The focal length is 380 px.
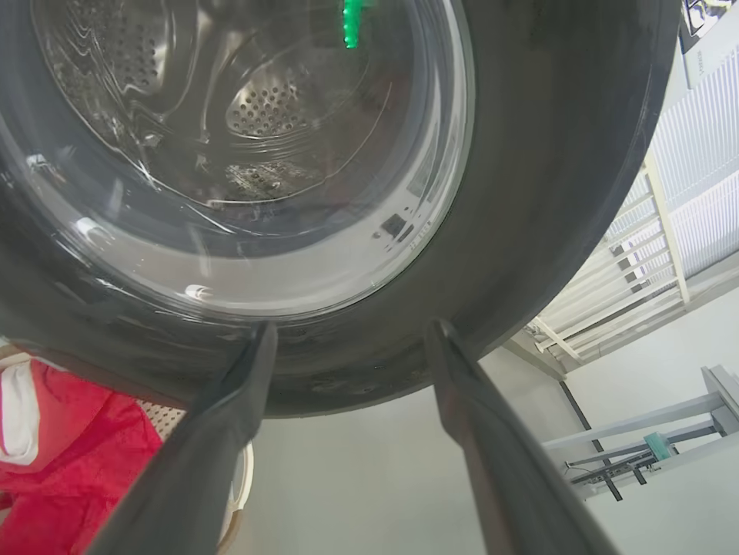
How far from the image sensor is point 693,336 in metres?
2.217

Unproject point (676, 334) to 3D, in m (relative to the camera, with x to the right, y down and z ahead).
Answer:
(1.862, 0.344, 2.285)

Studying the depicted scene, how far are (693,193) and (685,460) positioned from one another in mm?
1443

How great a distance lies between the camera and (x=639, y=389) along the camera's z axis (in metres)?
2.252

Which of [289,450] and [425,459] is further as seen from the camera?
[425,459]

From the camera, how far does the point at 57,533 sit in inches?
14.11

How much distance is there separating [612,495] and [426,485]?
649 millimetres

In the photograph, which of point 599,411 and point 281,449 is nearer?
point 281,449

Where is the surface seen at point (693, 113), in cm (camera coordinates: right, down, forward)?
(134.6, -68.2, 158.7)

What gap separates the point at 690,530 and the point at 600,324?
163.2cm

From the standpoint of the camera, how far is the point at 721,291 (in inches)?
88.64

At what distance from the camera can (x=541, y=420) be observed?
6.322 feet

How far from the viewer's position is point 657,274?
224.6cm

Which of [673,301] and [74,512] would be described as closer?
[74,512]

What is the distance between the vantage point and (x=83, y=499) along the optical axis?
0.372 meters

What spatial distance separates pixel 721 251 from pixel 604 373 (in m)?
1.015

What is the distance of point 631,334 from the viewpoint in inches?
96.48
